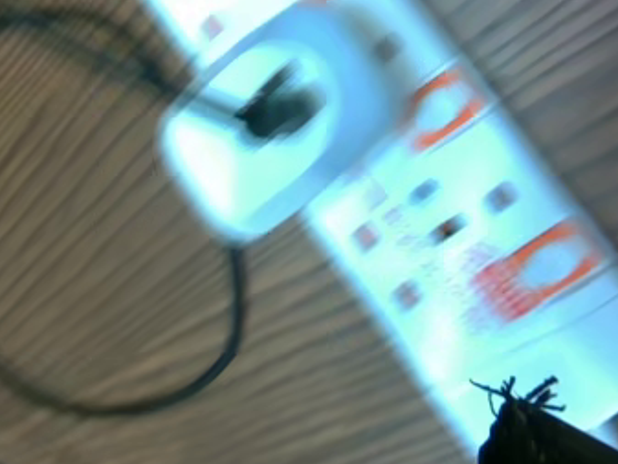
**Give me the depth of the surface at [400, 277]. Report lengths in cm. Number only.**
19.7

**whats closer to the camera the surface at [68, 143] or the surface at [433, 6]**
surface at [433, 6]

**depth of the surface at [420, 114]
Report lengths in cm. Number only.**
18.3

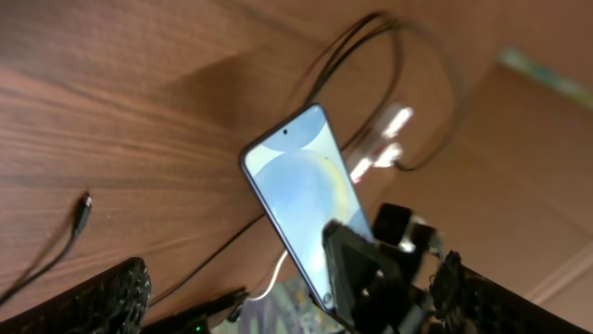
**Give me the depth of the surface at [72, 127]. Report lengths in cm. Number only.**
19.0

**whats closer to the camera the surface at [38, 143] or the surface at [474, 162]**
surface at [38, 143]

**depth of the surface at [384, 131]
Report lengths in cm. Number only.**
50.4

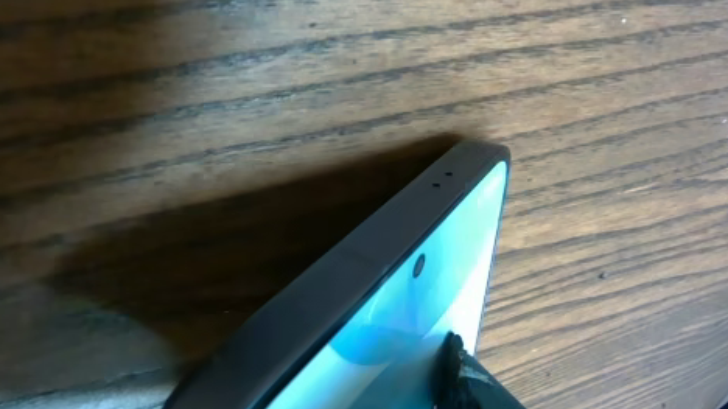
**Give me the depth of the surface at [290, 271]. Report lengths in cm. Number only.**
9.0

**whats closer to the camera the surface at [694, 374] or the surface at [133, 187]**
surface at [133, 187]

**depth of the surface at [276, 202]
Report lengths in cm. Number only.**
8.2

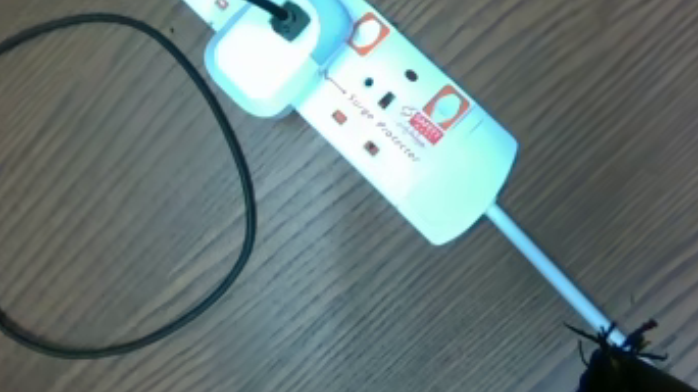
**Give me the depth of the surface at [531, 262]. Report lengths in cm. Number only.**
35.1

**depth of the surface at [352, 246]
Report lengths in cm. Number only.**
36.3

